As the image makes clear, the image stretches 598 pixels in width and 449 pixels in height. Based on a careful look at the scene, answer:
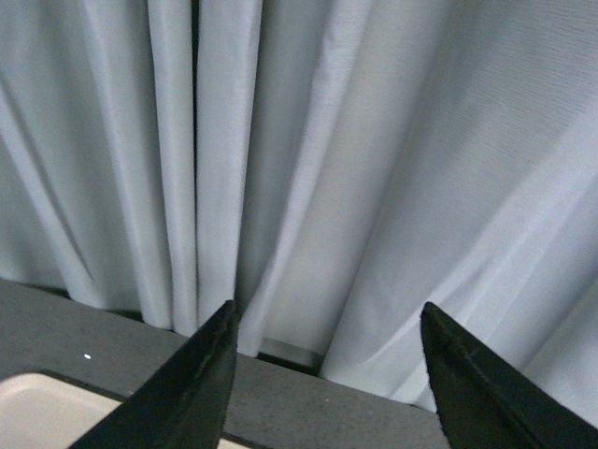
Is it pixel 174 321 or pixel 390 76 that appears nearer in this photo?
pixel 390 76

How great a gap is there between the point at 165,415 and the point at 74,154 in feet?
1.110

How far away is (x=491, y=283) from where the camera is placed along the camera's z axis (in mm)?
250

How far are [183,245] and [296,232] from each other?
100mm

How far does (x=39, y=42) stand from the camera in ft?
0.903

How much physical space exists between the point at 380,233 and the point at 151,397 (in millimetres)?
235

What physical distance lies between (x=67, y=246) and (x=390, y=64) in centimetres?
34.0

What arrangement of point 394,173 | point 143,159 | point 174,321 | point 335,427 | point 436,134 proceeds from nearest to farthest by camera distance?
point 436,134 < point 394,173 < point 143,159 < point 335,427 < point 174,321

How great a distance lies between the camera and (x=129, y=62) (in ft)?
0.813

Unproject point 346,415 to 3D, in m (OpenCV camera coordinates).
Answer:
(0.047, 0.188, 0.372)

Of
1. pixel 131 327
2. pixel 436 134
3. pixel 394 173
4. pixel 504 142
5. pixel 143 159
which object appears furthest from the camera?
pixel 131 327

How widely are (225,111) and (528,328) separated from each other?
0.996 feet

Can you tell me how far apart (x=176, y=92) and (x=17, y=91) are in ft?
0.463

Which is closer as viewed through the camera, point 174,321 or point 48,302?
point 174,321

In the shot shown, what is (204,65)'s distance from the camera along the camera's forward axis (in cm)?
24.0

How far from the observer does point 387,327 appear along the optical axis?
0.311 meters

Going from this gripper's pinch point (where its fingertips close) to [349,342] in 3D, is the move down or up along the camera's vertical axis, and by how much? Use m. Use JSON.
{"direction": "down", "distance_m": 0.087}

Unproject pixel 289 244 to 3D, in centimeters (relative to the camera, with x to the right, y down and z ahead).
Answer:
(-0.8, 1.3, 30.4)

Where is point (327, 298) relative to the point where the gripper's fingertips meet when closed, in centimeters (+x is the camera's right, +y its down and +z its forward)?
(1.9, 4.3, 25.1)

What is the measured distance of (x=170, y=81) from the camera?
0.792 feet

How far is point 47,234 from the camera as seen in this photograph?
35.4 cm

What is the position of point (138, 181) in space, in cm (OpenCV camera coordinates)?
(-12.7, -3.8, 29.4)

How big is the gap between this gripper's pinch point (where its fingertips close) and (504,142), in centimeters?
15.1

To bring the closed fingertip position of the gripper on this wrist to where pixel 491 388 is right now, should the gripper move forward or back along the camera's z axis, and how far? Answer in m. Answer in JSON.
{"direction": "back", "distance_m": 0.033}

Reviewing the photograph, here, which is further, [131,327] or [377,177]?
[131,327]

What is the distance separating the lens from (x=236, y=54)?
0.226 meters

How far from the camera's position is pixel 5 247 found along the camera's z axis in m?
0.424
